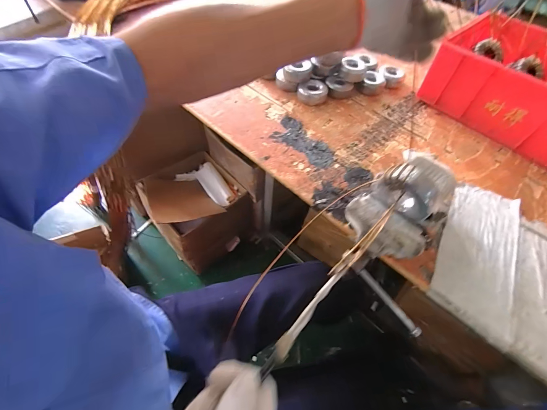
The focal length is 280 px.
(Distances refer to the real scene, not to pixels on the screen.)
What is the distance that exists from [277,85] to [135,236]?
970 millimetres

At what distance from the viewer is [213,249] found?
3.619ft

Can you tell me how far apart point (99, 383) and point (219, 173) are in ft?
3.01

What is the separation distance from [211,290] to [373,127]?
0.52 metres

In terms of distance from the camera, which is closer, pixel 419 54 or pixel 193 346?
pixel 419 54

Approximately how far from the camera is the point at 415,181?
0.34m

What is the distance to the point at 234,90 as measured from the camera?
0.71 metres

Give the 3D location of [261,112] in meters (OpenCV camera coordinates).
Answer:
(-0.030, -0.226, 0.677)

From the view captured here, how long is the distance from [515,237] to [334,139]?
1.266 feet

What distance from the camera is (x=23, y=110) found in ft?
0.64

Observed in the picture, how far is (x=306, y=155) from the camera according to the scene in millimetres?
601

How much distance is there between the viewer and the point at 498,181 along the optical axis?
0.58 metres

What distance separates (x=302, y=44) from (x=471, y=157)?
0.53m

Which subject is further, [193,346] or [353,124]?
[353,124]

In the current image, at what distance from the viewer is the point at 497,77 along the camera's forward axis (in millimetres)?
576

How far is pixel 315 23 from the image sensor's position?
279 mm

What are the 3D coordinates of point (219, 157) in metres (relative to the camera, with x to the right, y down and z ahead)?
(-0.198, -0.177, 1.020)

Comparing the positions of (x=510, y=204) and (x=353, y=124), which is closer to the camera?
(x=510, y=204)

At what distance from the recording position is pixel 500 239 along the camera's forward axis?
1.621 ft

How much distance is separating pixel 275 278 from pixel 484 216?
0.42m

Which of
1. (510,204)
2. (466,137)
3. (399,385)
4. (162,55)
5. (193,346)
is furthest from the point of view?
(399,385)

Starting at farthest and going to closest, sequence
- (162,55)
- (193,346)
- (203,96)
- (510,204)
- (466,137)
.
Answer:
(466,137) → (510,204) → (193,346) → (203,96) → (162,55)

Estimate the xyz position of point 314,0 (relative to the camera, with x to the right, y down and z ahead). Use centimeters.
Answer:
(4.1, -20.9, 28.2)
